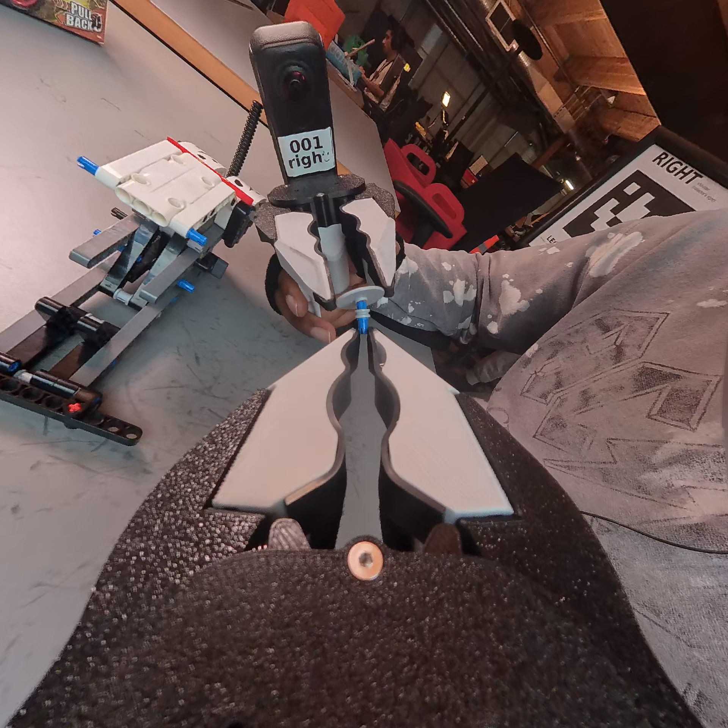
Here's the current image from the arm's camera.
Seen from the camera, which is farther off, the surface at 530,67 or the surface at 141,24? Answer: That would be the surface at 530,67.
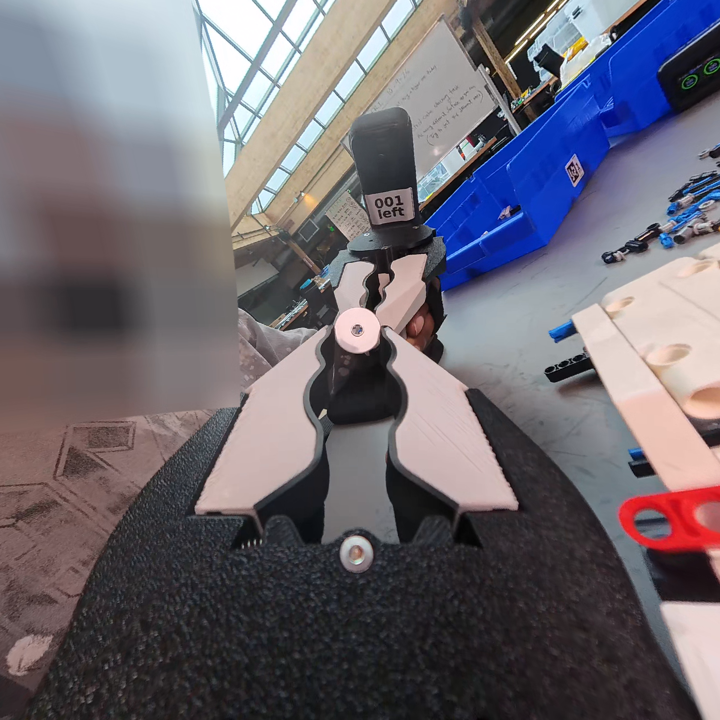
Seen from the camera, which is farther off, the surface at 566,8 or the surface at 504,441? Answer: That would be the surface at 566,8.
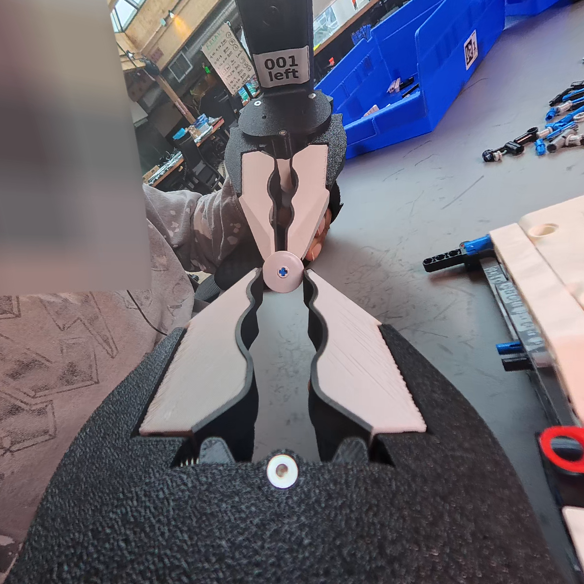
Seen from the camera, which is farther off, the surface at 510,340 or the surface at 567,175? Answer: That would be the surface at 567,175.
